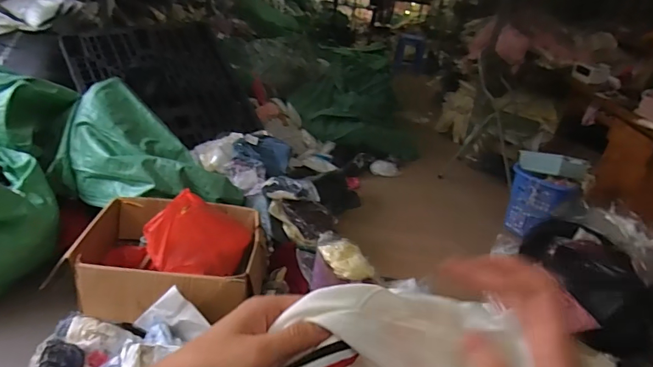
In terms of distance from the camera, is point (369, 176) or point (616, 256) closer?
point (616, 256)

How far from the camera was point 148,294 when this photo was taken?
136.6 cm

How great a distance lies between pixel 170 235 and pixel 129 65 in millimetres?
1146

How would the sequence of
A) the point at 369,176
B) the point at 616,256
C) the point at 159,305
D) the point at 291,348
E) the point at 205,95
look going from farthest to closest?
the point at 369,176 → the point at 205,95 → the point at 616,256 → the point at 159,305 → the point at 291,348

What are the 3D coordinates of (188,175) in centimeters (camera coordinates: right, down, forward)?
(-58.0, -3.2, 181.0)

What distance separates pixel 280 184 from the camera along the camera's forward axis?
1.905m

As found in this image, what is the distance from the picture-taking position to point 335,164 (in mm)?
2591

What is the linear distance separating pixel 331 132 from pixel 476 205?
38.83 inches

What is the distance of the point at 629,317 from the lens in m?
1.581

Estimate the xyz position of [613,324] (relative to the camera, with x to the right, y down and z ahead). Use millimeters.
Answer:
(1057, 520, 1606)

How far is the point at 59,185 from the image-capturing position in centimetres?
185.2

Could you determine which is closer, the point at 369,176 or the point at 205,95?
the point at 205,95

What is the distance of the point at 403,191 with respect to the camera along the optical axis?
268.7cm

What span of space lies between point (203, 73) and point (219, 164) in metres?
0.673

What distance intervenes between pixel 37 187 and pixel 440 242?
1.832 meters

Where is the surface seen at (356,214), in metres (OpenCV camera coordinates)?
(0.166, 0.176, 2.428)

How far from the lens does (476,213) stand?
2515 mm

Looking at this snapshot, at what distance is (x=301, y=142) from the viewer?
2643 mm

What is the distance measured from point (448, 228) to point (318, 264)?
3.235 feet

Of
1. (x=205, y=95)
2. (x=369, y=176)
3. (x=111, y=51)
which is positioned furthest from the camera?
(x=369, y=176)

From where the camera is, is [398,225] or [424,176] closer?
[398,225]

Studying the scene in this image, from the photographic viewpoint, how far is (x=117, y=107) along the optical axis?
1.888 m

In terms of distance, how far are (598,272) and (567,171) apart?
0.618 m
